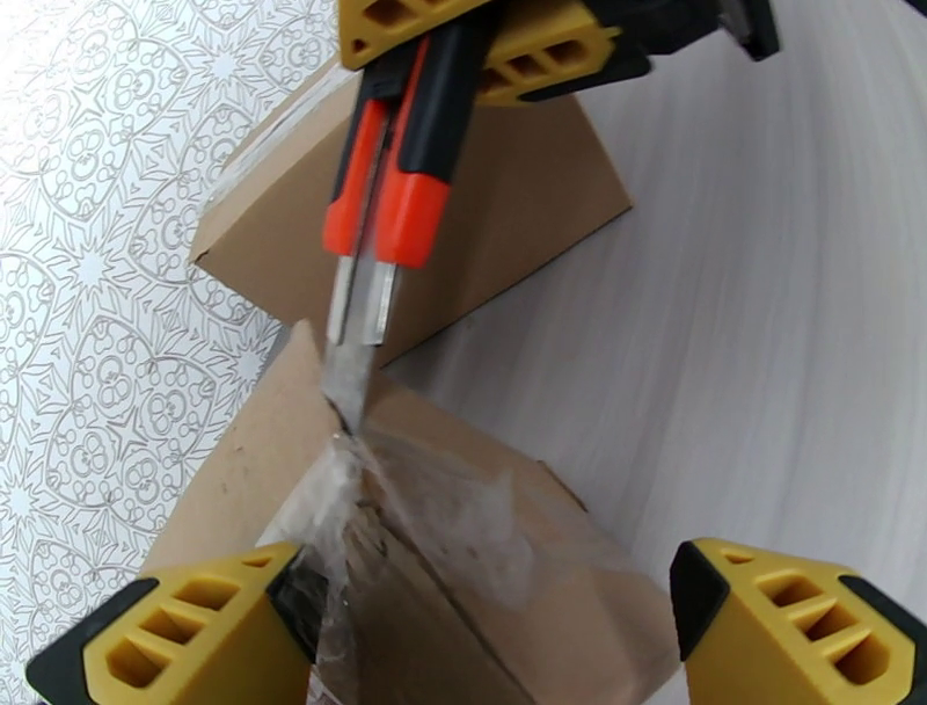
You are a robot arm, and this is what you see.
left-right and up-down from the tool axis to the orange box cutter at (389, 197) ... Left by 2 cm, up by 6 cm.
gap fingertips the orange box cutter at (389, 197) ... 8 cm.
